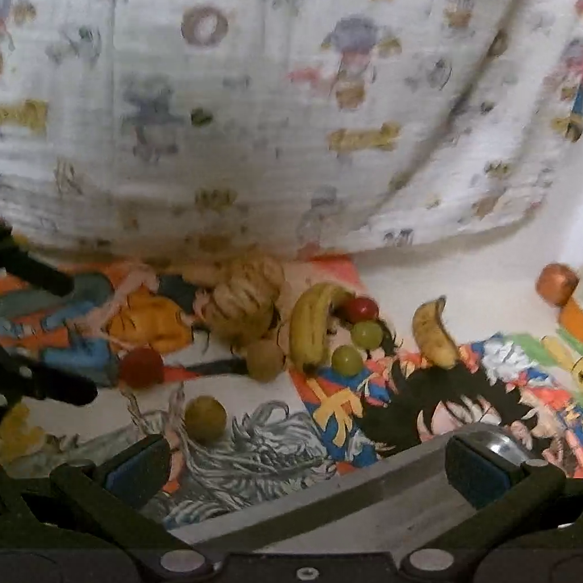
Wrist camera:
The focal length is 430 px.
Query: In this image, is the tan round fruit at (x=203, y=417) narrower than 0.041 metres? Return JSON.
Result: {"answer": true}
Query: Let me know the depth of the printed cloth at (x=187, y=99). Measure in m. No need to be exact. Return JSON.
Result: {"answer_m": 0.29}
